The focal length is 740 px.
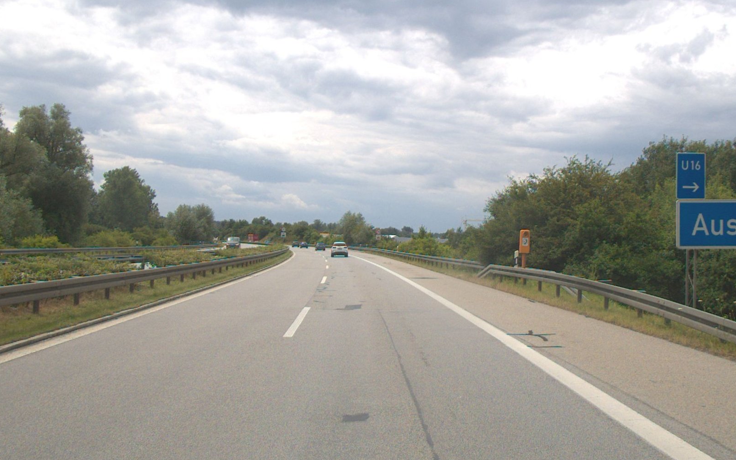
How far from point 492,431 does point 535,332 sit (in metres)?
7.17

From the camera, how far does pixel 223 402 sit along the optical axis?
24.0 ft

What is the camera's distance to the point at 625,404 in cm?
712

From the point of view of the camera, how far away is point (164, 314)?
16.8m

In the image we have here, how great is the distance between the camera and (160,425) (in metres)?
6.35

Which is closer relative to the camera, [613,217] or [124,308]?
[124,308]

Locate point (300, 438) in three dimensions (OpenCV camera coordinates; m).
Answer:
(-0.55, 1.62, 6.00)

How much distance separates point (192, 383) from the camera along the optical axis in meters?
8.32

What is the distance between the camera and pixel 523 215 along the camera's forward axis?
3260cm

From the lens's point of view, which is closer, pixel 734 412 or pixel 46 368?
pixel 734 412

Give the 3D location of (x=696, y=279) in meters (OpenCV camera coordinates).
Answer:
(12.34, 1.80, 27.74)

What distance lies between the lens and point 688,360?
9760 millimetres

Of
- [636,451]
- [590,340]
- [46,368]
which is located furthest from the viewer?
[590,340]

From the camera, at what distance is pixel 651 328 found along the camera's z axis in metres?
12.8

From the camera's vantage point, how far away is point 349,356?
10377mm

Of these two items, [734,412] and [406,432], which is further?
[734,412]

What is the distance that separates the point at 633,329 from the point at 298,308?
26.9 ft

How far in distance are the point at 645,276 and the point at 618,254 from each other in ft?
4.13

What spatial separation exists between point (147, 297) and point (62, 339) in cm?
721

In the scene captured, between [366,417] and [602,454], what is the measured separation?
223cm

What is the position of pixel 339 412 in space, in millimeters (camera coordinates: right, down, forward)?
(-263, 1618, 6843)

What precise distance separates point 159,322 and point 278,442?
9.78 meters

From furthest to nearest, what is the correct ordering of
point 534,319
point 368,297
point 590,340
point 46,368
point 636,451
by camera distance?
point 368,297 > point 534,319 > point 590,340 > point 46,368 > point 636,451
